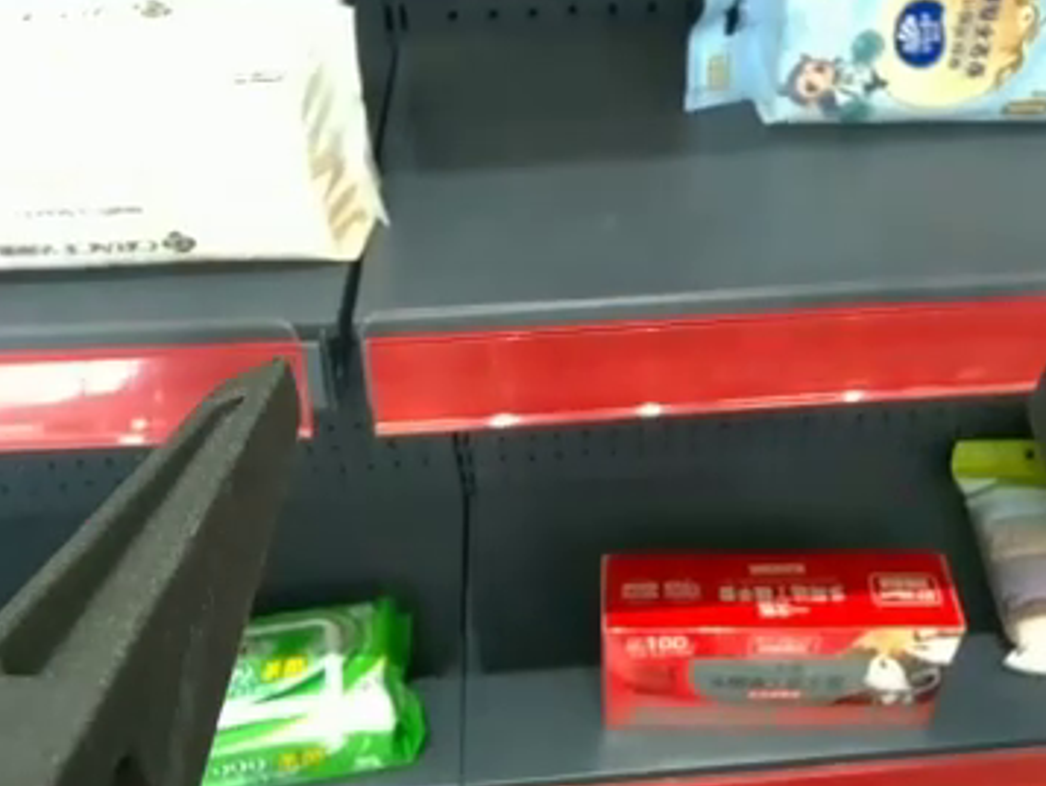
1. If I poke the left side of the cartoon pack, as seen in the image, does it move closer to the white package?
no
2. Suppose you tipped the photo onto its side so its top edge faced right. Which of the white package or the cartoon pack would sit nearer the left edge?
the white package
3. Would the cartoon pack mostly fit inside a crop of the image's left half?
no
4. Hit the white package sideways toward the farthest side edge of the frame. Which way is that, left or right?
right
